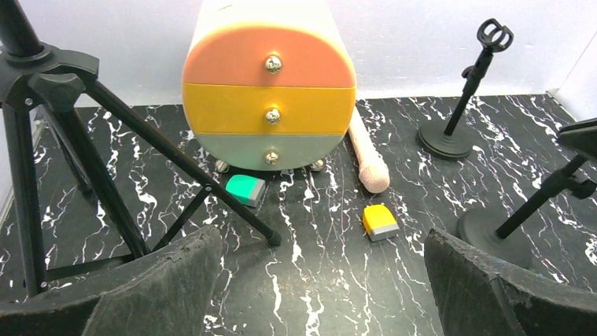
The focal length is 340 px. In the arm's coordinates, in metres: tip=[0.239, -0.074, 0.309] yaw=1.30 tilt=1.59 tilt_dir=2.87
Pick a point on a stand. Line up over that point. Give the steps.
Stand: at (47, 74)
Where the gripper would land: below the image
Error right in the image ~ -0.174 m
Error up in the image ~ 0.110 m
Image right, in the arm's axes = (cos(yaw), sin(yaw)) = (cos(1.30), sin(1.30)) = (0.267, 0.964)
Image up, in the arm's axes = (-sin(yaw), cos(yaw)) = (-0.964, 0.267)
Move = error right * image right + error up * image up = -0.174 * (0.267, 0.964) + 0.110 * (-0.964, 0.267) = (-0.152, -0.138) m
Target = tip + move = (0.239, -0.074) + (-0.152, -0.138) = (0.087, -0.212) m
Distance to move = sqrt((-0.152)**2 + (-0.138)**2) = 0.205 m
Already lined up (within 0.02 m)? 0.205 >= 0.02, so no
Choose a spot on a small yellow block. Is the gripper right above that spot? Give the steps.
Small yellow block: at (378, 219)
Where the gripper would land: below the image
Error right in the image ~ 0.119 m
Error up in the image ~ 0.217 m
Image right, in the arm's axes = (cos(yaw), sin(yaw)) = (cos(1.30), sin(1.30)) = (0.267, 0.964)
Image up, in the arm's axes = (-sin(yaw), cos(yaw)) = (-0.964, 0.267)
Move = error right * image right + error up * image up = 0.119 * (0.267, 0.964) + 0.217 * (-0.964, 0.267) = (-0.177, 0.173) m
Target = tip + move = (0.239, -0.074) + (-0.177, 0.173) = (0.062, 0.099) m
Distance to move = sqrt((-0.177)**2 + 0.173**2) = 0.248 m
Lined up (within 0.02 m)? 0.248 >= 0.02, so no
